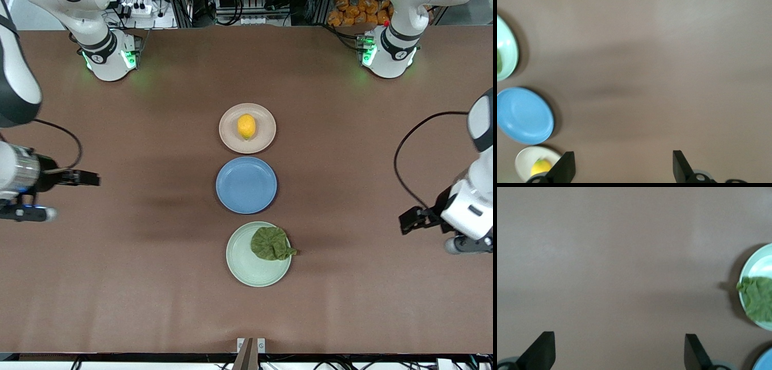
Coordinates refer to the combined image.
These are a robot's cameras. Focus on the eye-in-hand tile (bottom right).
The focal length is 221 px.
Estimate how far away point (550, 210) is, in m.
0.471
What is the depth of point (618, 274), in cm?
48.3
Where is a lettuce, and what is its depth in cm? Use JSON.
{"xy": [761, 299], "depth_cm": 48.9}
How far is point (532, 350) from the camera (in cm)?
12.3
